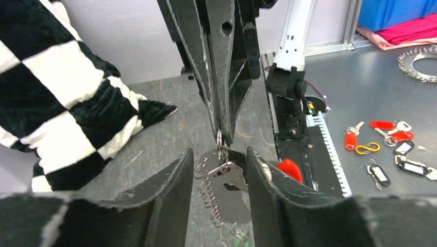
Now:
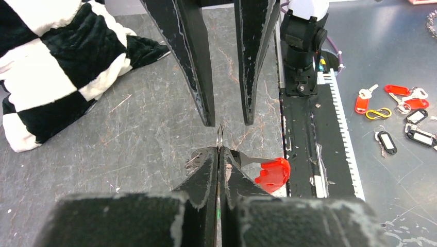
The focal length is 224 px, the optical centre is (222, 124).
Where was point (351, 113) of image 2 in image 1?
[342, 150]
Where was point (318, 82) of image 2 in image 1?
[308, 125]
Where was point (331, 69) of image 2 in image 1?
[319, 112]
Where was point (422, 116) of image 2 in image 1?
[409, 146]
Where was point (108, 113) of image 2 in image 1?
[122, 169]
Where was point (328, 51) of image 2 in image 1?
[314, 96]
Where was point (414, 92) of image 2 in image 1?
[398, 126]
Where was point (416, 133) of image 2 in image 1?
[406, 163]
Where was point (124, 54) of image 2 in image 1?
[136, 116]
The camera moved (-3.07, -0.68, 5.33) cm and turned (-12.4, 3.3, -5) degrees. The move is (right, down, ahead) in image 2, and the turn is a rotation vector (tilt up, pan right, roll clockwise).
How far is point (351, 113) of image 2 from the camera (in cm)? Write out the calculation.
Match in image 1: (342, 150)
Lens distortion: small
Without the rotation = (342, 150) rotated by (12.4, -3.3, 5) degrees = (325, 111)
Shift in x = 325 - 351 = -26 px
Pixels from centre = 325 - 222 = 103 px
Depth = (focal length * move right - pixels from centre * move ahead) / shift = (224 * (-3.07) - 103 * 5.33) / (-26) = (-687.68 - 548.99) / (-26) = -1236.67 / (-26) = 47.6 cm
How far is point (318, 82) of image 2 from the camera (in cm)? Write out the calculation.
Match in image 1: (308, 125)
Lens distortion: small
Without the rotation = (308, 125) rotated by (12.4, -3.3, 5) degrees = (297, 83)
Shift in x = 297 - 318 = -21 px
Pixels from centre = 297 - 222 = 75 px
Depth = (focal length * move right - pixels from centre * move ahead) / shift = (224 * (-3.07) - 75 * 5.33) / (-21) = (-687.68 - 399.75) / (-21) = -1087.43 / (-21) = 51.8 cm
